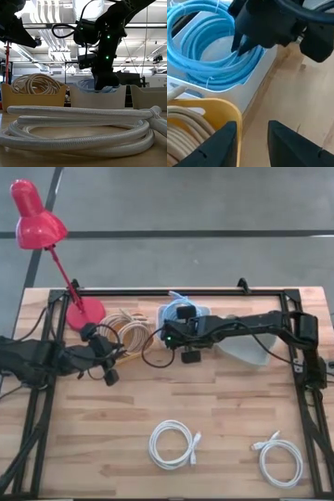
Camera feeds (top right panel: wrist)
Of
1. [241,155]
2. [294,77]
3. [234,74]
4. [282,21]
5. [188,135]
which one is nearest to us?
[282,21]

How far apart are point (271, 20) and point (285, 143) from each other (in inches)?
6.24

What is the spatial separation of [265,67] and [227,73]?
2.97 inches

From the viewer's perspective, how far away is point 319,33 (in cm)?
27.7

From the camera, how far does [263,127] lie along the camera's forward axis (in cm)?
32.7

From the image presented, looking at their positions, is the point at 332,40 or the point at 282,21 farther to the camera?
the point at 332,40

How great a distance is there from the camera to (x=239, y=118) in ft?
0.82

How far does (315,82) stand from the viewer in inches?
14.78

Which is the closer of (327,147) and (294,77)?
(327,147)

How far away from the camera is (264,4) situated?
215 mm

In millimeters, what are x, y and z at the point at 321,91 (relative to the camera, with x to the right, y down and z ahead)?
(106, 13, 361)

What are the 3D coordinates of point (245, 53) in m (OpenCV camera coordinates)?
(-0.008, -0.044, 0.340)

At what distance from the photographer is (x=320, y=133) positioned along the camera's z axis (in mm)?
315

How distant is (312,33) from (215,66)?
0.14 meters

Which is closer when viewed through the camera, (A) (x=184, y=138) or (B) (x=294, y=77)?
(A) (x=184, y=138)

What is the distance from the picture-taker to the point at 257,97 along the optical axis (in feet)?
1.20

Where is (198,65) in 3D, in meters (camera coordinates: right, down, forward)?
(-0.074, -0.026, 0.323)

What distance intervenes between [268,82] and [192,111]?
15.8cm

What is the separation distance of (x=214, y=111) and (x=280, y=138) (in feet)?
0.65

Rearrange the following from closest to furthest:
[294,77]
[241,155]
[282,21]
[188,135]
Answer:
[282,21]
[188,135]
[241,155]
[294,77]

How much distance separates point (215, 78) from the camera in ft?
1.09

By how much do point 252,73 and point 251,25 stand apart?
4.41 inches

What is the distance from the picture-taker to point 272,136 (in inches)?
3.76
